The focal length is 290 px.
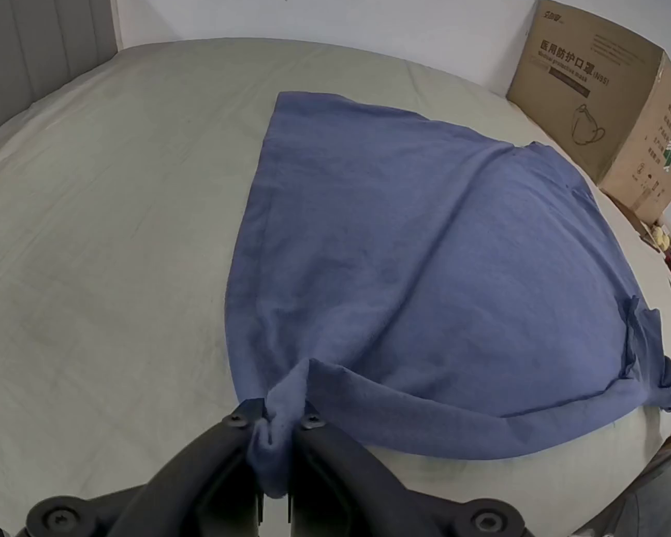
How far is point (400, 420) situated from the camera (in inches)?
5.81

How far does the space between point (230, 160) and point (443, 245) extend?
219 mm

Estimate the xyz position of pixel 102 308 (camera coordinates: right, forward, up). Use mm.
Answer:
(-150, 148, -26)

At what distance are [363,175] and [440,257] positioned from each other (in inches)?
4.57

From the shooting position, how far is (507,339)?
0.207m

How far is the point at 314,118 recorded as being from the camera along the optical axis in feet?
1.183

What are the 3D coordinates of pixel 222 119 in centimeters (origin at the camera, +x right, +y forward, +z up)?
(-13.6, 32.4, 19.3)

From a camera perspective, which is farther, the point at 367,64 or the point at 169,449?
the point at 367,64

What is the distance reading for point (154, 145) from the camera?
0.878 ft

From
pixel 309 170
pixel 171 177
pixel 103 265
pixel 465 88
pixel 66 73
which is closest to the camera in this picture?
pixel 103 265

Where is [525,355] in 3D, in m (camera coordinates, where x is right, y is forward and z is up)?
(0.156, 0.202, -0.066)

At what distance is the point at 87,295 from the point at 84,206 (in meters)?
0.108

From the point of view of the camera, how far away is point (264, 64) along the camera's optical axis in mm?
522

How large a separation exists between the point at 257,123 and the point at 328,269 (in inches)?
9.34

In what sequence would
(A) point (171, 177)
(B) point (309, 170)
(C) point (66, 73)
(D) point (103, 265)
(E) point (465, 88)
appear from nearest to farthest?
(D) point (103, 265) → (A) point (171, 177) → (B) point (309, 170) → (C) point (66, 73) → (E) point (465, 88)

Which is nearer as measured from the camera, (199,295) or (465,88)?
(199,295)

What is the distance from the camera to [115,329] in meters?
0.143

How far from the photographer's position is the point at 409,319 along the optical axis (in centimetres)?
19.9

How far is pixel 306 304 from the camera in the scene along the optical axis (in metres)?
0.184

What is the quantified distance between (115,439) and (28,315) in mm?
120

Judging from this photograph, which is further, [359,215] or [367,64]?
[367,64]

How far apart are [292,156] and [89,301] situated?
234 millimetres

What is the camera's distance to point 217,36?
29.69 inches
